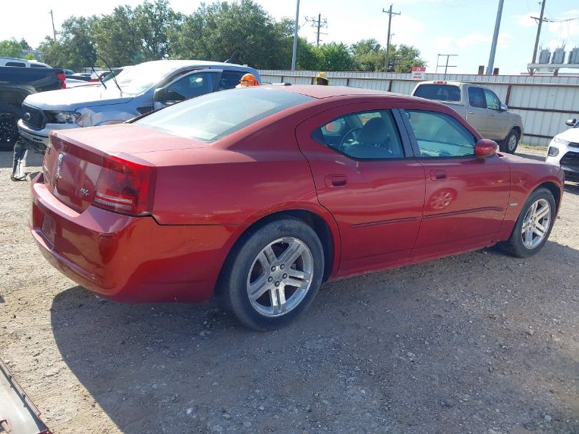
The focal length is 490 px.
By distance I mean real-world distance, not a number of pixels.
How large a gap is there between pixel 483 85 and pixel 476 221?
56.3 ft

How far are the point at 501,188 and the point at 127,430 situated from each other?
3.71 metres

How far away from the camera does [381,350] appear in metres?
3.16

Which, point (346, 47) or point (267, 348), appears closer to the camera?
point (267, 348)

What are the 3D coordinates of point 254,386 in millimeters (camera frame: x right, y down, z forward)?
(-194, 941, 2707)

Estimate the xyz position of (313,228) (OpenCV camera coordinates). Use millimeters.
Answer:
(162, 81, 3375)

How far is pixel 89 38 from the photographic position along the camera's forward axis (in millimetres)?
64432

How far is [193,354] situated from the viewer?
2.97m

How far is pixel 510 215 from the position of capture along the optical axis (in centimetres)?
473

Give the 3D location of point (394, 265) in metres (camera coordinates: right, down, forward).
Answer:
(0.83, 0.38, 3.88)

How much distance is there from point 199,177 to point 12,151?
26.8 feet

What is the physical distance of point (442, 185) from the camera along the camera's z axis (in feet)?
12.9

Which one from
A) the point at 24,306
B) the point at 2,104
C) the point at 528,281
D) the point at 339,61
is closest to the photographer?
the point at 24,306

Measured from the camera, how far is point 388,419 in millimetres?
2527

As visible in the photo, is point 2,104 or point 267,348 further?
point 2,104

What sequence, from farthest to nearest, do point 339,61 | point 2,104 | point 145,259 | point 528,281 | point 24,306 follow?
point 339,61, point 2,104, point 528,281, point 24,306, point 145,259

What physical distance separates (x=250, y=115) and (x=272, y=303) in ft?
4.20

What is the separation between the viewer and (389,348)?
319cm

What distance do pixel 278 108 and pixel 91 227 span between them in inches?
58.3

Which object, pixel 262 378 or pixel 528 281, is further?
pixel 528 281

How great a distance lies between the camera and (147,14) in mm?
55938

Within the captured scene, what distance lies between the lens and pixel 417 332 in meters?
3.44

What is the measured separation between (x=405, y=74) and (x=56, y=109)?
17.4 meters
